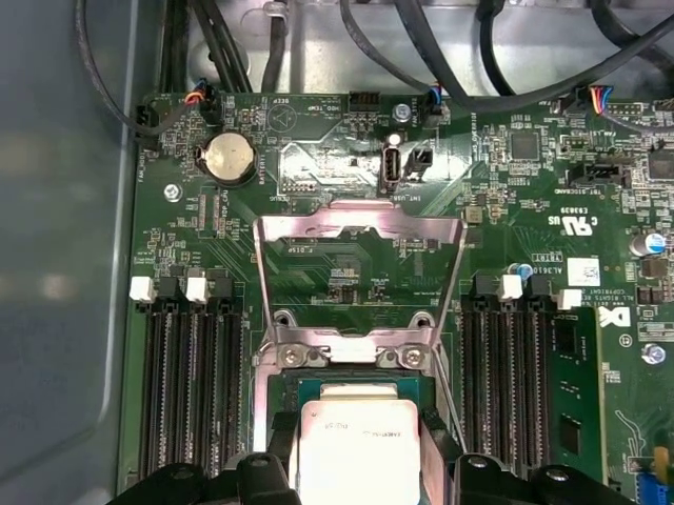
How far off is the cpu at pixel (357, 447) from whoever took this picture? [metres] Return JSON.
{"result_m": 0.149}
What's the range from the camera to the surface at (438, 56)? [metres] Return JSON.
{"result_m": 0.137}
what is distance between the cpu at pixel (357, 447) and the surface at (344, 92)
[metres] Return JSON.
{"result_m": 0.150}
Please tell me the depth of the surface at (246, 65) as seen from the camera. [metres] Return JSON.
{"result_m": 0.195}
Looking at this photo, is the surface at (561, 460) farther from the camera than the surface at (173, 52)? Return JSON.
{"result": false}
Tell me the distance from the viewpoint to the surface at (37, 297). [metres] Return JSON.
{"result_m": 0.120}
